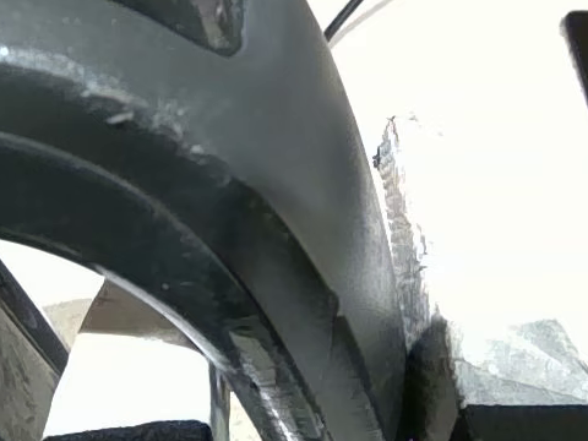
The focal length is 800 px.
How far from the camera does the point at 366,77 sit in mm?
511

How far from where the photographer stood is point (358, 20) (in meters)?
0.544

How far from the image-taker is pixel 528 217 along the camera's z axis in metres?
0.445

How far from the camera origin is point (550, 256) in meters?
0.429

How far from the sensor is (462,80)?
0.510 meters
